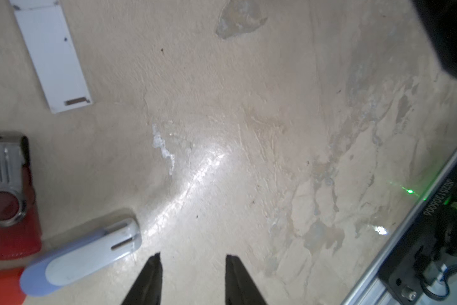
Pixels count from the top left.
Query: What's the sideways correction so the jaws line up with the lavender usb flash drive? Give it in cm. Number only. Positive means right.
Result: -6.0
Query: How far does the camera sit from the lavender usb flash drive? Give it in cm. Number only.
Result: 11.0
